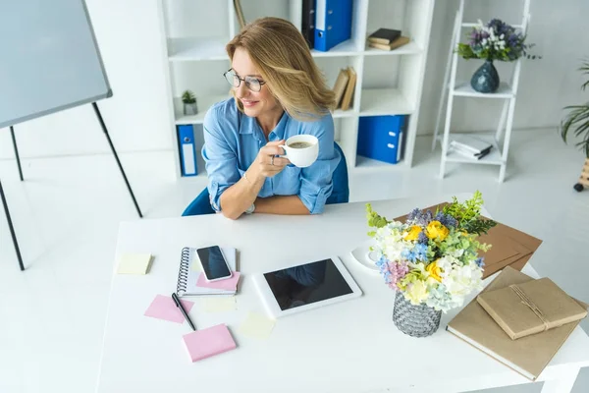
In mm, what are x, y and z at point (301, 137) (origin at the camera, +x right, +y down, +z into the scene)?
(21, -171, 1605)

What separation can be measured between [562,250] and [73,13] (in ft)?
8.57

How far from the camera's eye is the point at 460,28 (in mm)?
3414

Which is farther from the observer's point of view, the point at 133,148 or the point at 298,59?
the point at 133,148

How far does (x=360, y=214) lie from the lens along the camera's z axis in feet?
6.08

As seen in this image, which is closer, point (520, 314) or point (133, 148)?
point (520, 314)

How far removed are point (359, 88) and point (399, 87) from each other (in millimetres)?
549

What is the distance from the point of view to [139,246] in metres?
1.70

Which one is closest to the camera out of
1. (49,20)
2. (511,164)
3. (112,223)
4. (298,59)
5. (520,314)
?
(520,314)

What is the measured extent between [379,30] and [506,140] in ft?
3.21

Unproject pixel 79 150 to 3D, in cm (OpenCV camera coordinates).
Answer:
(-137, -29, 355)

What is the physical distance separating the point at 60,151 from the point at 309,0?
5.98 ft

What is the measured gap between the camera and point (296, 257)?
5.44 ft

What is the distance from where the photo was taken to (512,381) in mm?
1329

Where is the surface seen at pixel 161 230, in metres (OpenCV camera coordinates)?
(-0.42, 0.11, 1.77)

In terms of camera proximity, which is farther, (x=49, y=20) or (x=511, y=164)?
(x=511, y=164)

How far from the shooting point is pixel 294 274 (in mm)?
1581

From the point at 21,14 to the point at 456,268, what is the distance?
2128mm

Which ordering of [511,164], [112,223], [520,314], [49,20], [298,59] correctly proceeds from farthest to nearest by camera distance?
1. [511,164]
2. [112,223]
3. [49,20]
4. [298,59]
5. [520,314]

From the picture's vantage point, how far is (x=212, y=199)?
1.86 metres

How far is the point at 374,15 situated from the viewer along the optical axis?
3373 millimetres

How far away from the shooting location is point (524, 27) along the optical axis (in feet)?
10.3

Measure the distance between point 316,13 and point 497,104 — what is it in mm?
1553
